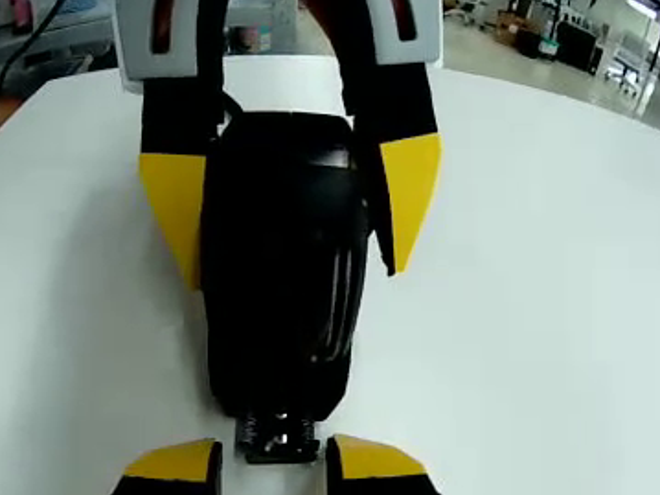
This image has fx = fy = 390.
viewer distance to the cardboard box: 3.39 meters.
